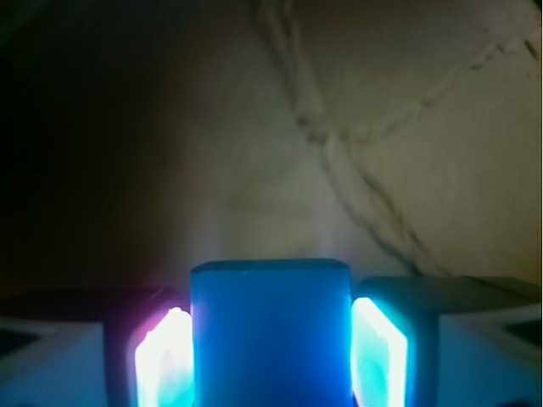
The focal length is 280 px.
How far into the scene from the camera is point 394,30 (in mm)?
86

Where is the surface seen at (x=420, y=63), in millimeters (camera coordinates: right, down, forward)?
(51, -45, 84)

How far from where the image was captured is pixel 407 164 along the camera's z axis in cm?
8.3

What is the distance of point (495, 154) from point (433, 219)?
0.03 metres

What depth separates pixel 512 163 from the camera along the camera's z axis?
0.260 ft

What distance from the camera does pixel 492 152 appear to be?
0.263 ft

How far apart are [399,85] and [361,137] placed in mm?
21

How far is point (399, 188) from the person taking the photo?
0.272ft

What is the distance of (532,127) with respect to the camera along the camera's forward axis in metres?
0.08

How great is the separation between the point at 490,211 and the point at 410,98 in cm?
4.2

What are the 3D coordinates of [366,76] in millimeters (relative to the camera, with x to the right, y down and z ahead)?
(34, -41, 85)

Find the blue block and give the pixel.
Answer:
(271, 314)

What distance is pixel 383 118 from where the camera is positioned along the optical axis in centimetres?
8.4

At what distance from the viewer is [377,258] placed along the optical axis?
84 millimetres

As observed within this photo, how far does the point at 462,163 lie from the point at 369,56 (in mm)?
44
